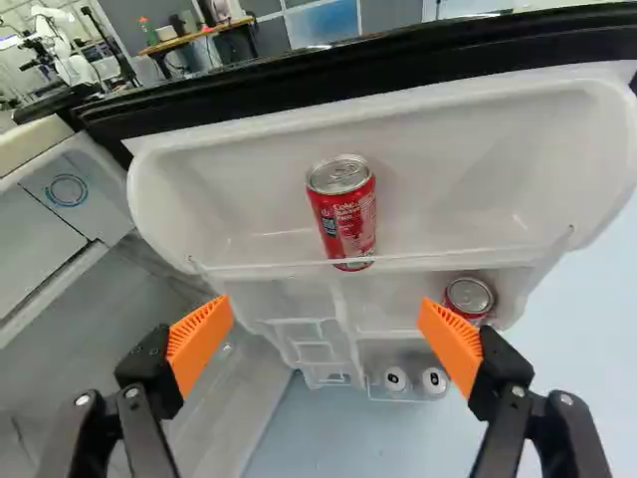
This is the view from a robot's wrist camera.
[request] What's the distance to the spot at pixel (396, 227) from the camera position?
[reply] 27.4 centimetres.
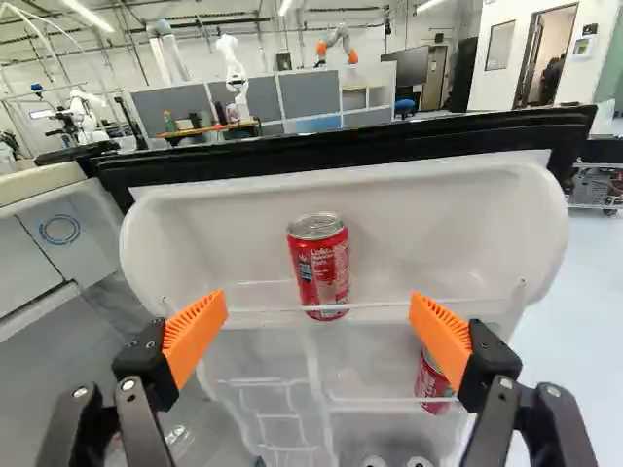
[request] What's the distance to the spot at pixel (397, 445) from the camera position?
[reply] 48.1 centimetres.
